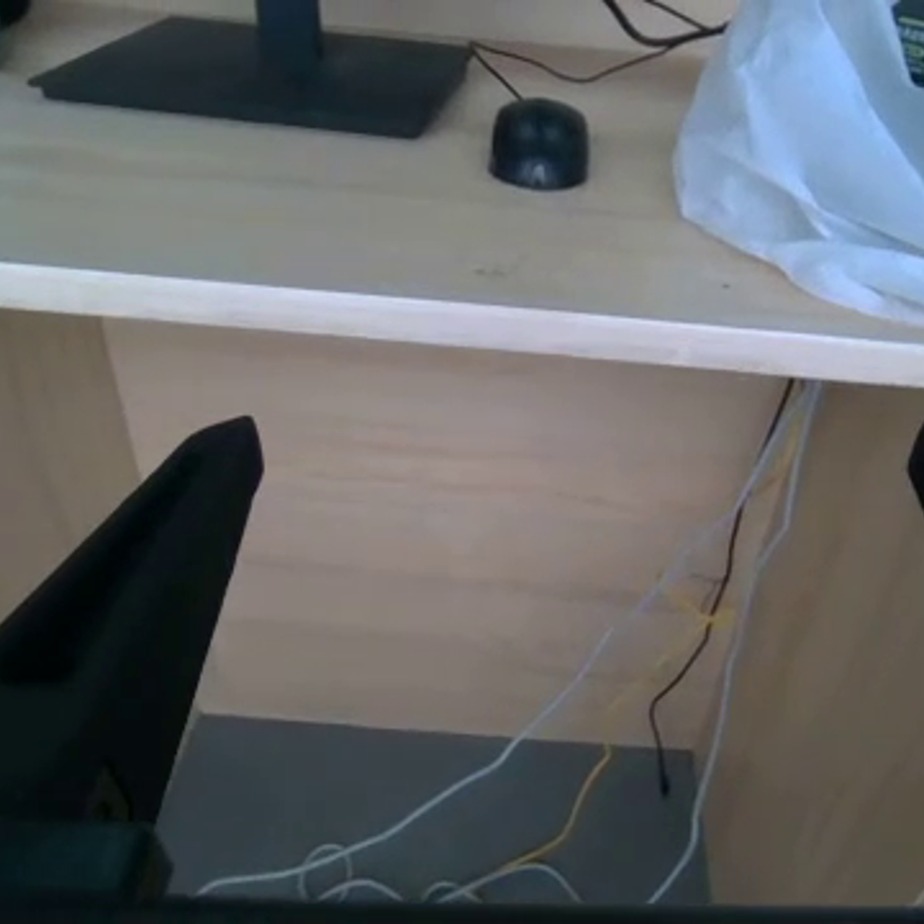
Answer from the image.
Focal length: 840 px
gripper aperture needed for the mouse at pixel x=540, y=137? No need to be exact.
=> 2 inches
Give the depth of the monitor stand at pixel x=283, y=73 relative to the camera. No need to be exact.
=> 20 inches
Report the depth value at the mouse at pixel x=540, y=137. No need to be exact.
=> 16 inches
